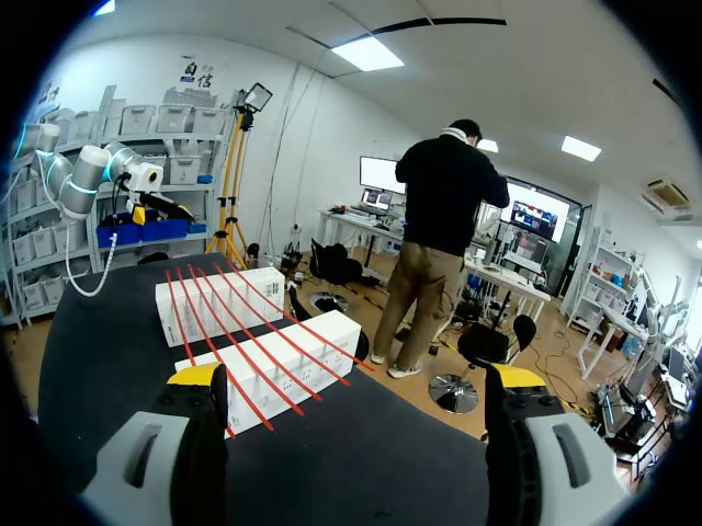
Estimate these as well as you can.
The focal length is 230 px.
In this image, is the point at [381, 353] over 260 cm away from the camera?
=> no
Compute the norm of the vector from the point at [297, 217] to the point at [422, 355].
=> As the crow flies, the point at [297, 217] to the point at [422, 355] is 233 cm.
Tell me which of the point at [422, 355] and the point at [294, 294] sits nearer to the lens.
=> Of the point at [422, 355] and the point at [294, 294], the camera is closer to the point at [294, 294].
